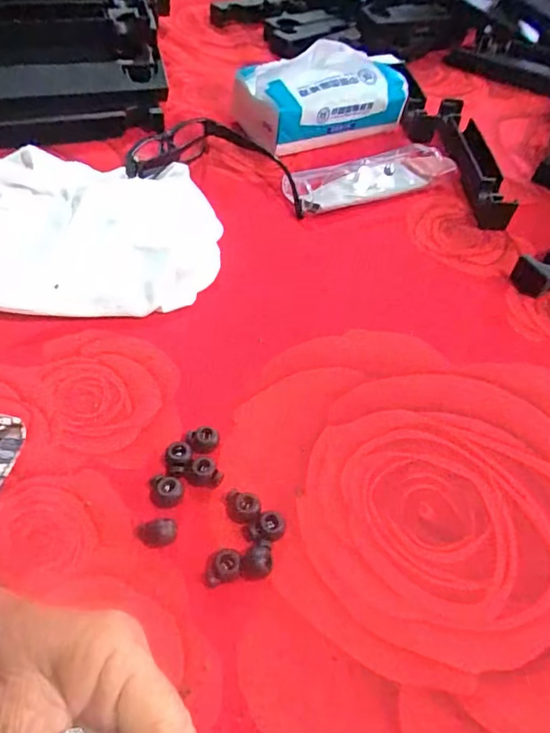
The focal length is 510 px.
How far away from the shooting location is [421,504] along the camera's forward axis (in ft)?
0.955

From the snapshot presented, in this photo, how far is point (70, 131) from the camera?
47.6 centimetres

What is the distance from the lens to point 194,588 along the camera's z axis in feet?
0.832

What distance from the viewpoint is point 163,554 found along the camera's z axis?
263 millimetres

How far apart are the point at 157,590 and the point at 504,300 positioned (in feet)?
1.063

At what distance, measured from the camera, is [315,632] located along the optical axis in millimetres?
247

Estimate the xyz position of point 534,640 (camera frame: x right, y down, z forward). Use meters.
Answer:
(0.126, 0.133, 0.248)

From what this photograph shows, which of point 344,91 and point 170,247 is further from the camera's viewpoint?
point 344,91

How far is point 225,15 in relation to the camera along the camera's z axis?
26.87 inches

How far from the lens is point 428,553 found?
0.274 metres

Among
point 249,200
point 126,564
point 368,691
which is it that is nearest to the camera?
point 368,691

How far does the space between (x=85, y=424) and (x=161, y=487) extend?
67 mm

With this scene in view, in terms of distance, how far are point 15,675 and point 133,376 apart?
0.611ft

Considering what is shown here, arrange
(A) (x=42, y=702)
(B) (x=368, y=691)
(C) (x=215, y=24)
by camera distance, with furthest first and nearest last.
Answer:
1. (C) (x=215, y=24)
2. (B) (x=368, y=691)
3. (A) (x=42, y=702)

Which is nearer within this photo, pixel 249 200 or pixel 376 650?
pixel 376 650

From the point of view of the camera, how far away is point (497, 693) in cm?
23.3

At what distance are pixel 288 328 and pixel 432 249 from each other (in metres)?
0.155

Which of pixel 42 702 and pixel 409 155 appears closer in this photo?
pixel 42 702

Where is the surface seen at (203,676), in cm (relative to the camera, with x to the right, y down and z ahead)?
(-3.2, 14.1, 23.2)

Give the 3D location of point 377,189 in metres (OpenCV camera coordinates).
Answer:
(0.091, -0.157, 0.456)

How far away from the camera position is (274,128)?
0.477 metres

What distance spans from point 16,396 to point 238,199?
10.30 inches

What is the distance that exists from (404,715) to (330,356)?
20.4 cm
